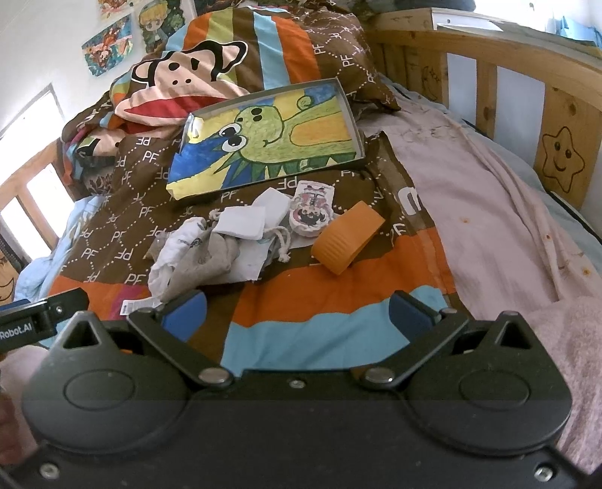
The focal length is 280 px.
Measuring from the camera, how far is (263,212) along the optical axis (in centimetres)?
37.2

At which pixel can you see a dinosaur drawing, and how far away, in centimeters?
[263, 138], 54.0 centimeters

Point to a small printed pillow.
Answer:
(310, 210)

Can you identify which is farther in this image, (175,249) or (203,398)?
(175,249)

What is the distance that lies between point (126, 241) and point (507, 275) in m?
0.546

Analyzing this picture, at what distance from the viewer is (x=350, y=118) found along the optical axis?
511 millimetres

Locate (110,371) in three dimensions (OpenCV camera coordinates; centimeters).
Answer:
(-4.5, 3.1, 5.1)

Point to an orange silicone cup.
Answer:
(347, 236)

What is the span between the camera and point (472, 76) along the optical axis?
48.9 centimetres

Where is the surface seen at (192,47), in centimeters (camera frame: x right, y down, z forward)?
(-30.7, -52.0, 62.2)

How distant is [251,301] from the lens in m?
0.302

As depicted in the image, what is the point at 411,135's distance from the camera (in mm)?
530

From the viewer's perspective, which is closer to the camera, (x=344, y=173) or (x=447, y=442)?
(x=447, y=442)

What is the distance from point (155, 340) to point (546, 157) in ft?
1.836

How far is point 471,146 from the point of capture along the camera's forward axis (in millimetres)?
441

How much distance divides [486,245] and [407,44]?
73.0 cm

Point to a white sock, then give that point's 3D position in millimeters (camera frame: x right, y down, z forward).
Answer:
[169, 256], at (-166, 23, 329)

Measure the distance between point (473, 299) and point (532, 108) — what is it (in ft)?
1.279

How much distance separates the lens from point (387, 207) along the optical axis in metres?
0.369

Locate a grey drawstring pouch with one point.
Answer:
(216,249)

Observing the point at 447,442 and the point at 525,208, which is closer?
the point at 447,442

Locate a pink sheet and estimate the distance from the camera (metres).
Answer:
[489, 225], 0.309 metres

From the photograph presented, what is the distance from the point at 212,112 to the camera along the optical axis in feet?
1.912
